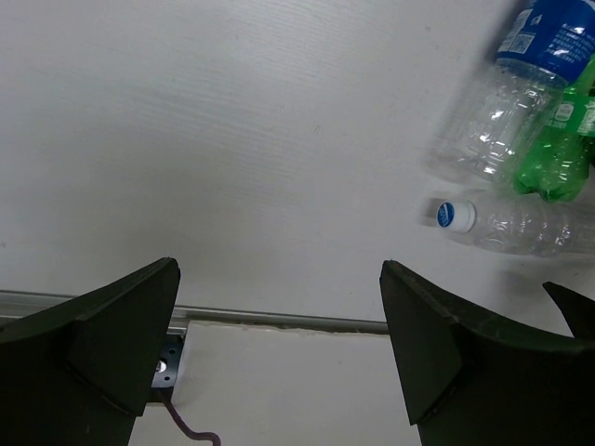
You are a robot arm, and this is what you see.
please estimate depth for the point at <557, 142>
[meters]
0.33 m
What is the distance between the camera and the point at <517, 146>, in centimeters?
33 cm
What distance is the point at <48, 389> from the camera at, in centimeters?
7 cm
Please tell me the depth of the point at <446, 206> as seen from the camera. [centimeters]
36 cm
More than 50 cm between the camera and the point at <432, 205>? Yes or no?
no
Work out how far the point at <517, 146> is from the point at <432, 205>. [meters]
0.09 m
